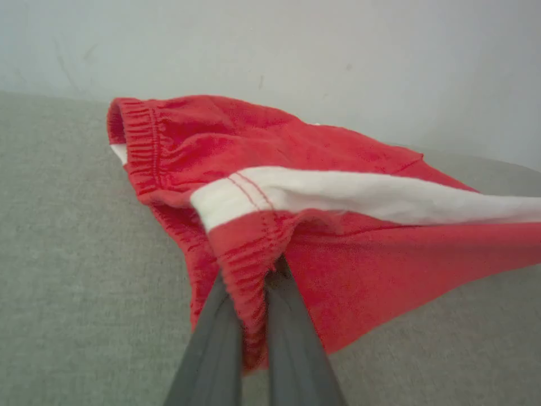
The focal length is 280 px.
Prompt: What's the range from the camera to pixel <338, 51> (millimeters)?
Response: That's 391 mm.

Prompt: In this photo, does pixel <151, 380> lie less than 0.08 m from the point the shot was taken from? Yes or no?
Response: no

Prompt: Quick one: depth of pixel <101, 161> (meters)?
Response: Approximately 0.19 m.

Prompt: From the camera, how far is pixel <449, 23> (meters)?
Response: About 0.38 m from the camera.

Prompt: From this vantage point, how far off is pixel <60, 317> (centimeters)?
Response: Maybe 12 cm.

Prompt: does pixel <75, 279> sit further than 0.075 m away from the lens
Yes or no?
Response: yes

